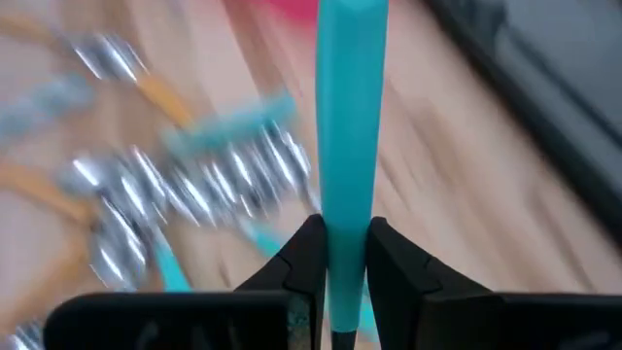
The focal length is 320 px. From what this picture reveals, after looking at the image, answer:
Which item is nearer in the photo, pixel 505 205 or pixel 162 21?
pixel 505 205

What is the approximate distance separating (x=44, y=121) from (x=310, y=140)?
0.797 ft

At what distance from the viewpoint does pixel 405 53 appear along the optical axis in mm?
357

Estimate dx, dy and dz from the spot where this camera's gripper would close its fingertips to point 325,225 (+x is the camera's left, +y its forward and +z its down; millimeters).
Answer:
(7, -15, -4)

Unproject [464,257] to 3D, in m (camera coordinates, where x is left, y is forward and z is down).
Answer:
(-0.120, 0.248, 0.064)

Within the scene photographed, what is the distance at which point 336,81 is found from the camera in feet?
0.245

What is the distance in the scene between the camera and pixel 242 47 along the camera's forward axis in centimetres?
34.7

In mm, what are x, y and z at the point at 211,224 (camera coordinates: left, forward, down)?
(80, 247, 38)

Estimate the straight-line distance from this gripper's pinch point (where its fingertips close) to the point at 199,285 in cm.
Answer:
16.0

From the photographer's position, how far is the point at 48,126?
11.03 inches

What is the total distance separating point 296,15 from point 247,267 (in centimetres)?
27.1

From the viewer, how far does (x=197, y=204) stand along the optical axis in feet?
0.818

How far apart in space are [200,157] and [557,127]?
333mm

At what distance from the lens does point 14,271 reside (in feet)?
0.725

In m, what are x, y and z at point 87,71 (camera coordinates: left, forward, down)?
(0.228, 0.314, -0.106)

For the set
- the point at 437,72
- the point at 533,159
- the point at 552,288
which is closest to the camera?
the point at 552,288

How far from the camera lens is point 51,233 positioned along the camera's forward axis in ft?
0.772

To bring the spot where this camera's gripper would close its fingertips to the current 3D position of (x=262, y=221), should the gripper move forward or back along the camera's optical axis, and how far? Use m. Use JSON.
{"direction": "forward", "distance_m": 0.142}

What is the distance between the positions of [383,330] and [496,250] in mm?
218

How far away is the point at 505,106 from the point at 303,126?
21.3 centimetres

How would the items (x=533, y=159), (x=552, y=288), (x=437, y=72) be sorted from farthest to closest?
(x=437, y=72) → (x=533, y=159) → (x=552, y=288)

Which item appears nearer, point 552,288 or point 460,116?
point 552,288

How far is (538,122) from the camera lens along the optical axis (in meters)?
0.303

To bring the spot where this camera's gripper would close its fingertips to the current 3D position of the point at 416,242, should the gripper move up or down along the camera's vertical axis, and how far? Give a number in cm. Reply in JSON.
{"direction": "down", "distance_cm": 3.5}

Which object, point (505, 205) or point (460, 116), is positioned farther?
point (460, 116)

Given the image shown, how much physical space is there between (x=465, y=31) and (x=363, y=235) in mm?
352

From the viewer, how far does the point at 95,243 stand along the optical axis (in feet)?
0.767
